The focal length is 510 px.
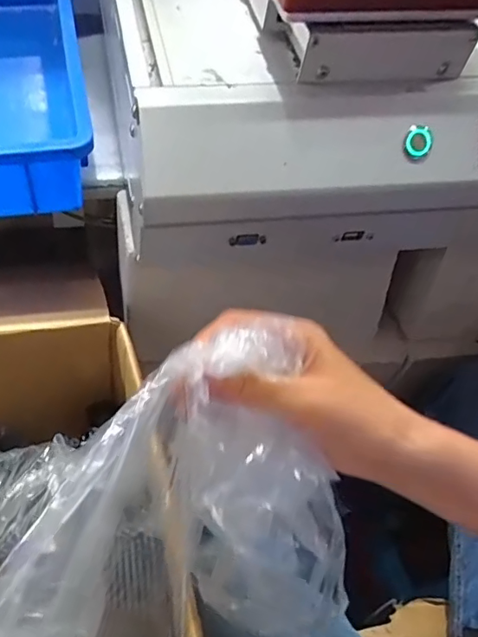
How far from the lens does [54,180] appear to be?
1.482 ft

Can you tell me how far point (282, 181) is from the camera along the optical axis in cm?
38.4

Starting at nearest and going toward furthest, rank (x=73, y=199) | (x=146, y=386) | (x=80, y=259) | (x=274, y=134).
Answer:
1. (x=146, y=386)
2. (x=274, y=134)
3. (x=73, y=199)
4. (x=80, y=259)

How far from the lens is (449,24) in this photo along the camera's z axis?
1.307 ft

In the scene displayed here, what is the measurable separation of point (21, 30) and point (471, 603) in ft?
2.737

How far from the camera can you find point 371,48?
15.63 inches

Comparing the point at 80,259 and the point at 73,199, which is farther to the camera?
the point at 80,259

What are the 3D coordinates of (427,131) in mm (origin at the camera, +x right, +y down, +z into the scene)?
(125, -124, 407)

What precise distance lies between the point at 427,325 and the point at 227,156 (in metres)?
0.440

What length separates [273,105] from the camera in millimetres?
378

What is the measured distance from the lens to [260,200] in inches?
15.12

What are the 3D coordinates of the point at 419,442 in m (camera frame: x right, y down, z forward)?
(0.097, 0.072, 0.292)

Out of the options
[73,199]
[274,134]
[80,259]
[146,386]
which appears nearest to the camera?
[146,386]

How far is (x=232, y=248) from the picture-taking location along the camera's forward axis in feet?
1.418

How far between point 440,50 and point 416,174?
8.0cm

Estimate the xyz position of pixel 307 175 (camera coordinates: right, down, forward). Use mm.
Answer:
(43, -95, 389)

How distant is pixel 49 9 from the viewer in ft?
2.181

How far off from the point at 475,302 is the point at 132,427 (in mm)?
535

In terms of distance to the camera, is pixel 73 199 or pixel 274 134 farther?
pixel 73 199

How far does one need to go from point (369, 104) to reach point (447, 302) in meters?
0.343

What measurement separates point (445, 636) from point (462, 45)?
54.3 cm

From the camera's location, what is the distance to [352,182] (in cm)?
39.7
